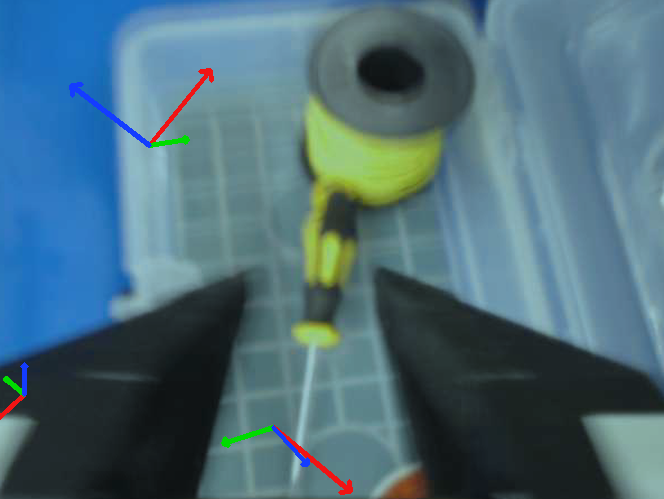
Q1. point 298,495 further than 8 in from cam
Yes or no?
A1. yes

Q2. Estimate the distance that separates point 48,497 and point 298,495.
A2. The distance from point 48,497 to point 298,495 is 11.8 in.

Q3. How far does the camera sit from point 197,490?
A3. From the look of it, point 197,490 is 4.6 in from the camera.

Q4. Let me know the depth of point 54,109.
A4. Point 54,109 sits 17.2 in from the camera.

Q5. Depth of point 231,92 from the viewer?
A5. The camera's distance to point 231,92 comes out to 17.3 in.

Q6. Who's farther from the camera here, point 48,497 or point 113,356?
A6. As for point 48,497 and point 113,356, the farther away is point 113,356.

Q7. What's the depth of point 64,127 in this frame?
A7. From the lens, point 64,127 is about 17.0 in away.

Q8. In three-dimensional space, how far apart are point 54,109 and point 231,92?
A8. The actual distance between point 54,109 and point 231,92 is close to 4.2 in.

